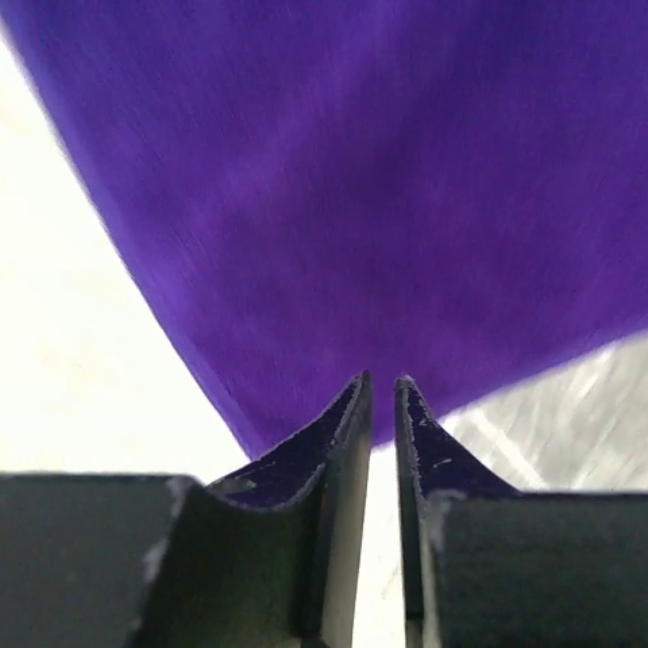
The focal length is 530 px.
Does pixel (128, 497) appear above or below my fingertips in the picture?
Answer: below
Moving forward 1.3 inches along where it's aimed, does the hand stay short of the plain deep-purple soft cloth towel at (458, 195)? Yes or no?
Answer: yes
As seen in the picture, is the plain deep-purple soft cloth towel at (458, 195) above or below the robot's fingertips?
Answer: above
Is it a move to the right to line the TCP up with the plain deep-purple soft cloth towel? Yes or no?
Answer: yes
